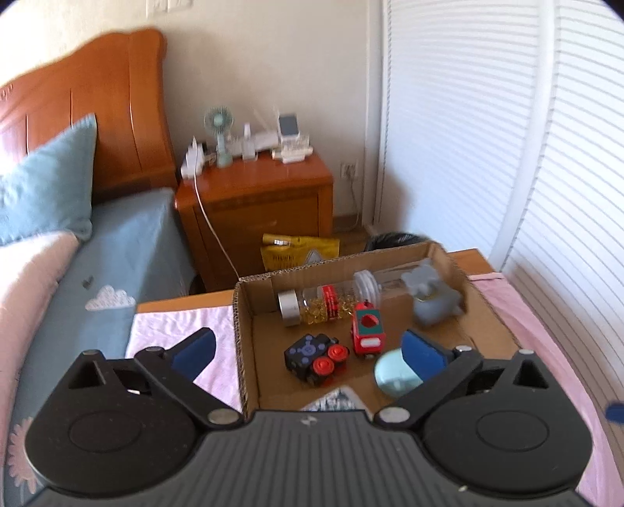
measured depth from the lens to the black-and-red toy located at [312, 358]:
25.9 cm
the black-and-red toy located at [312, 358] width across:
5.3 cm
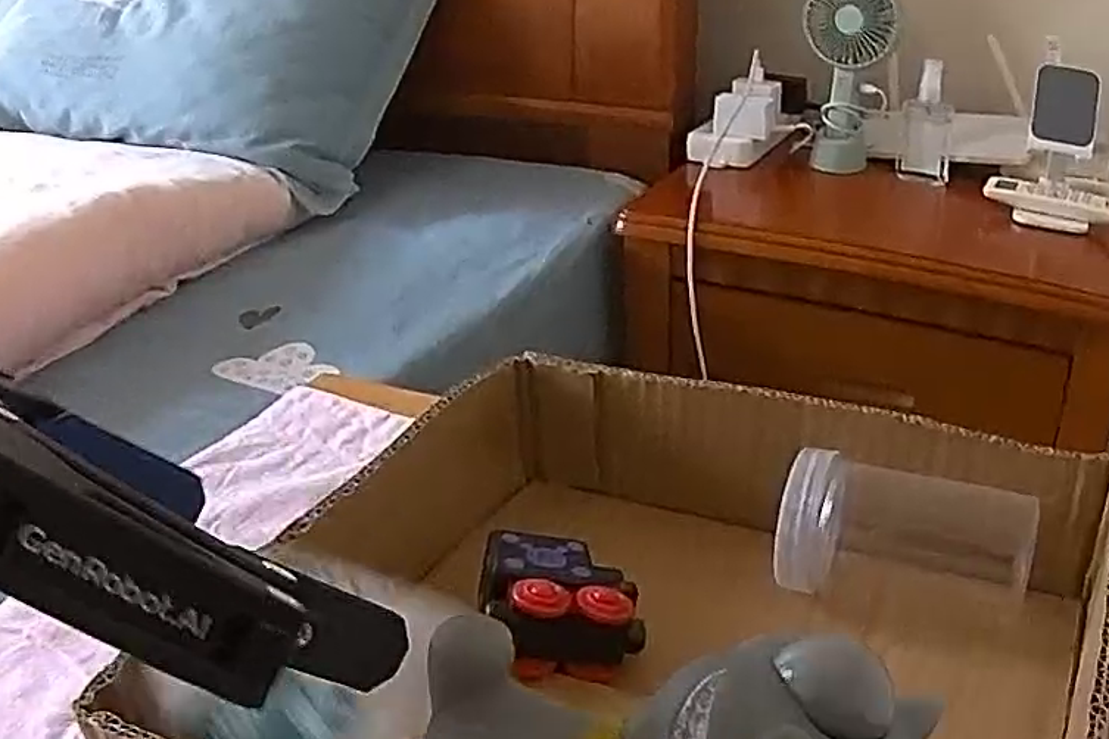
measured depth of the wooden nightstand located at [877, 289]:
91.5 cm
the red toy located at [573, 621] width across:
5.0 cm
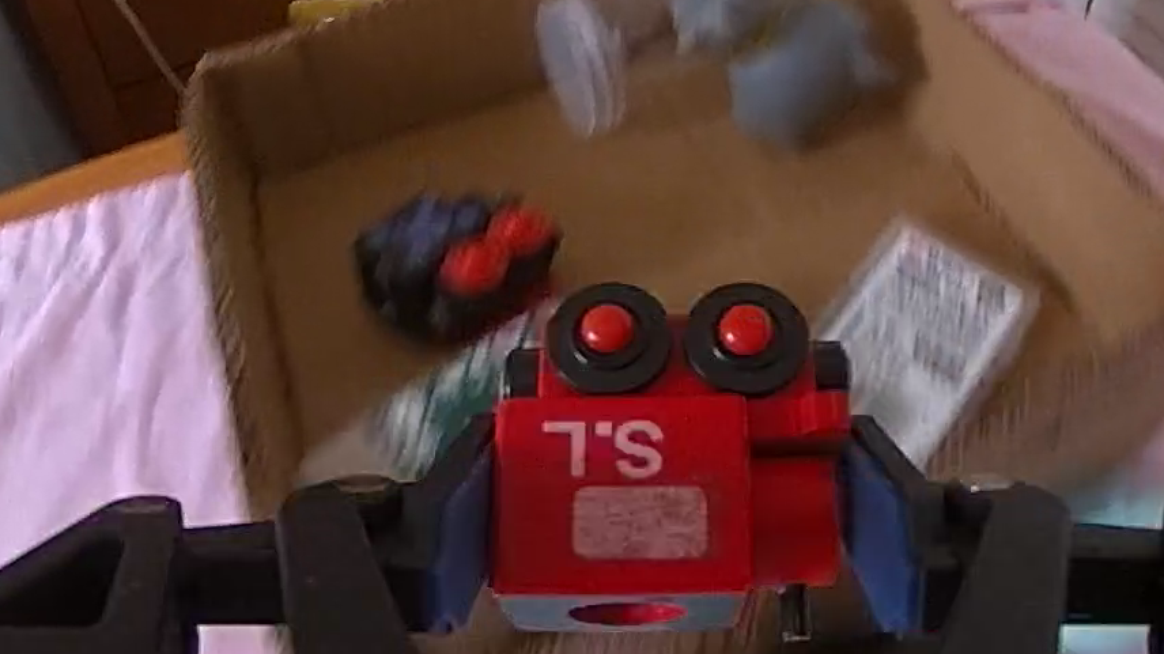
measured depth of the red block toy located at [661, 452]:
12.8 cm
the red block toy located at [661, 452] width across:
4.6 cm
